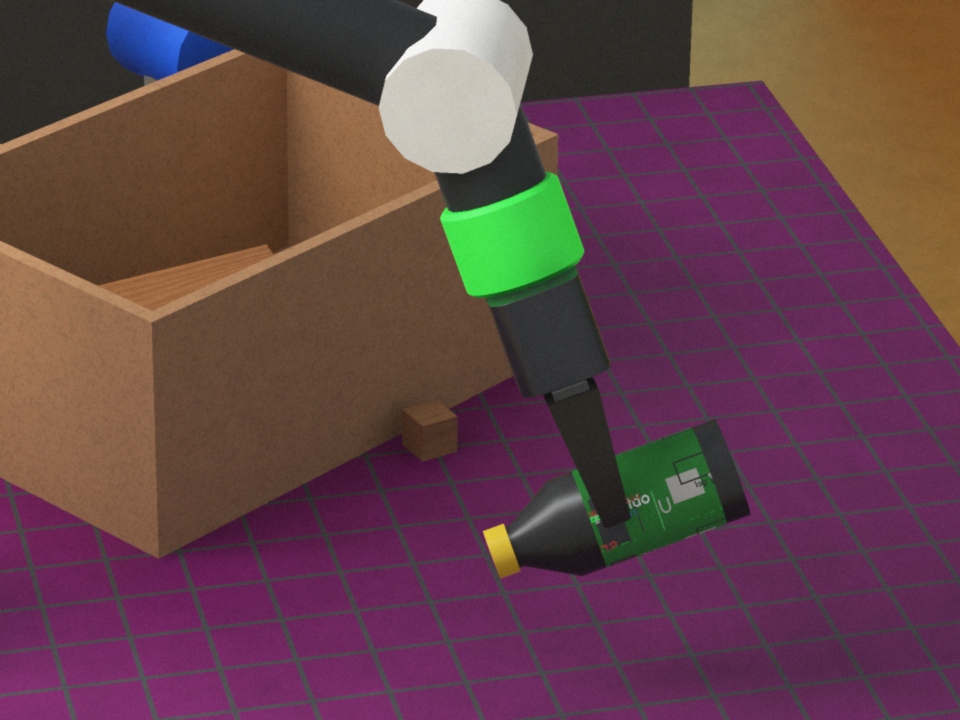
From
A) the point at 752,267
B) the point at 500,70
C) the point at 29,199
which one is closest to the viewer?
the point at 500,70

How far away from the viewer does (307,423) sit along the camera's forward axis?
2630mm

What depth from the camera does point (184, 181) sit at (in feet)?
9.317

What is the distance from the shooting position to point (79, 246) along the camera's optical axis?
109.47 inches

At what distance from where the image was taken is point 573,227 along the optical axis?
2.337m

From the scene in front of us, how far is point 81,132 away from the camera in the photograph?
108.04 inches

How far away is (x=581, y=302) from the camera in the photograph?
2.303 m

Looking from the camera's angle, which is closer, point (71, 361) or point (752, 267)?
point (71, 361)

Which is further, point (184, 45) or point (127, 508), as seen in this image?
point (184, 45)

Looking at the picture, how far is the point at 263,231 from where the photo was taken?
2.922 metres

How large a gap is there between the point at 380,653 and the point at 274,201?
549 millimetres

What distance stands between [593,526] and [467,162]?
229mm

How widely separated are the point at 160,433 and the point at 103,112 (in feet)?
1.055

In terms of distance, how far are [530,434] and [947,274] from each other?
214.3 centimetres

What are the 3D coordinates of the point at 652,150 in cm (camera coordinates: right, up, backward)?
(13.3, 16.2, -310.9)

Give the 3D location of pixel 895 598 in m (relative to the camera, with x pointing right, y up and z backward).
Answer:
(0.261, -0.150, -2.530)

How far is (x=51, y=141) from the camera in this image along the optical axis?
2.725m
